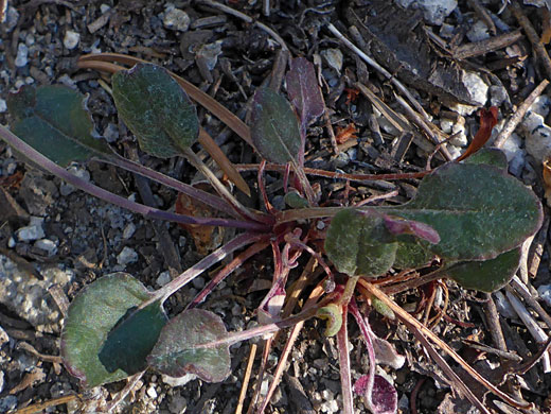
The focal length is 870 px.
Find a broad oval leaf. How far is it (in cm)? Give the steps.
Pixel: (473, 211)
Edges: (381, 209), (540, 218)
Size in the image = sqrt((540 - 381)**2 + (218 - 209)**2) = 159 px
Physical size ~ 2.6 cm
Depth = focal length * physical size / size in the image = 870 * 2.6 / 159 = 14.2 cm
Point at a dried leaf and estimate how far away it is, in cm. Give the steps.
Pixel: (196, 230)
Edges: (180, 193), (213, 248)
Size in the image = sqrt((213 - 180)**2 + (248 - 193)**2) = 64 px
Physical size ~ 1.3 cm
Depth = focal length * physical size / size in the image = 870 * 1.3 / 64 = 17.7 cm
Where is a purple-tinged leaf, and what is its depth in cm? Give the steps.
Pixel: (98, 326)
Edges: (77, 377), (120, 273)
Size in the image = sqrt((120 - 77)**2 + (377 - 273)**2) = 113 px
Physical size ~ 2.0 cm
Depth = focal length * physical size / size in the image = 870 * 2.0 / 113 = 15.4 cm
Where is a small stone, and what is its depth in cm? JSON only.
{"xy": [178, 380], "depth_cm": 16.4}
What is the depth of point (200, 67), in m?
0.181
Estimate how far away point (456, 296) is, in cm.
17.2
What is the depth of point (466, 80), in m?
0.183
